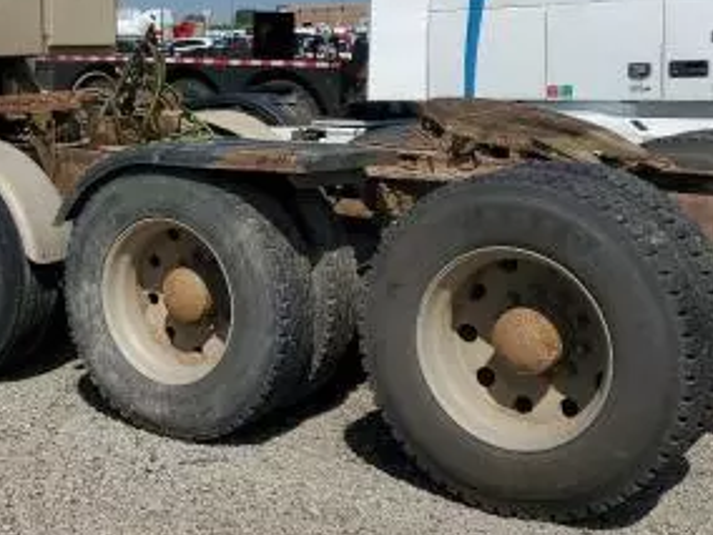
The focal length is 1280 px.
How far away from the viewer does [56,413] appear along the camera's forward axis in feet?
17.2

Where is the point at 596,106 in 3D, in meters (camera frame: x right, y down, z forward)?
(1.51, -1.03, 8.29)

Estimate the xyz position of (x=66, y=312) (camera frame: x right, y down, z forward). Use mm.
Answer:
(-1256, 200, 5467)

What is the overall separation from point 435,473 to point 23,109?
307 cm

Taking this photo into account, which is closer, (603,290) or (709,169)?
(603,290)

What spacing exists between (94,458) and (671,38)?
4835 millimetres

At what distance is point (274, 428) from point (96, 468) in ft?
2.60

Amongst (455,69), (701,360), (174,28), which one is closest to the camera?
(701,360)

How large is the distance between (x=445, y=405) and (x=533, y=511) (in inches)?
16.4

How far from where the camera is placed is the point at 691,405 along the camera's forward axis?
12.6ft

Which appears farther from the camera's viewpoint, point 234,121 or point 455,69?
point 455,69

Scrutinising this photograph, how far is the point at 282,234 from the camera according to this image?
466cm

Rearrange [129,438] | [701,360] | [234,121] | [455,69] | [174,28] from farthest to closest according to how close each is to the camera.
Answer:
[174,28], [455,69], [234,121], [129,438], [701,360]

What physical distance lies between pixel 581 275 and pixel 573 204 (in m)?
0.21

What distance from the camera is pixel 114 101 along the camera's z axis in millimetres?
6434

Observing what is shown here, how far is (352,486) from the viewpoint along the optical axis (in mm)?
4495

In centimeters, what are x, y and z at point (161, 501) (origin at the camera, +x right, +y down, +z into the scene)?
(-66, 78, 432)

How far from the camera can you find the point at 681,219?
13.1ft

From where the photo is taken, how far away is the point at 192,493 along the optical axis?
4.39 meters

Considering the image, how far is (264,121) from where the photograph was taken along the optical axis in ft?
24.3

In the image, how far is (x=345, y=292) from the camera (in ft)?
15.8

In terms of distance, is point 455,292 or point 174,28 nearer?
point 455,292

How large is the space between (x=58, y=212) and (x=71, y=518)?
1579 millimetres
